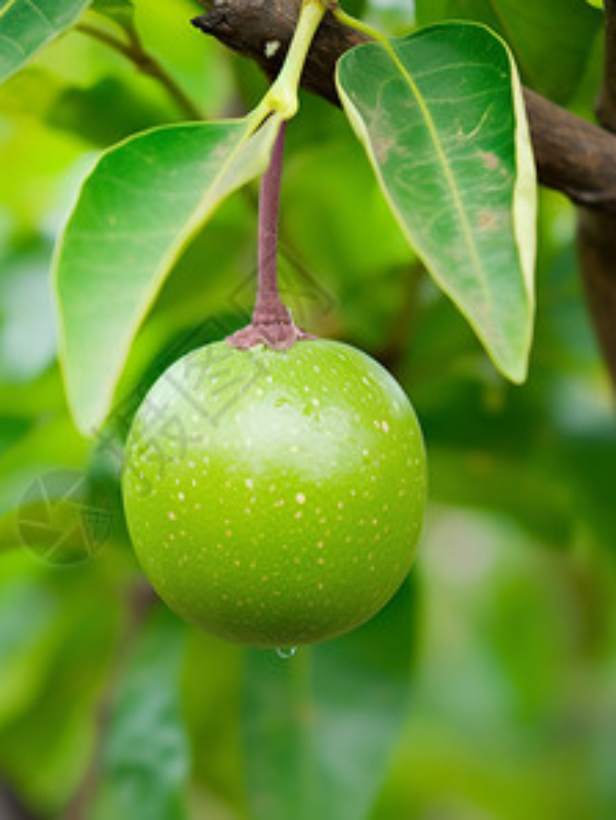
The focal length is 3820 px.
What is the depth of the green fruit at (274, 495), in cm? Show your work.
Edge pixels: (274, 349), (274, 650)
Actual span ≈ 5.8 cm
Span in the image = 650 - 349 = 301 px
Distance from the camera = focal length * actual span / span in the image = 3820 * 5.8 / 301 = 73.6 cm
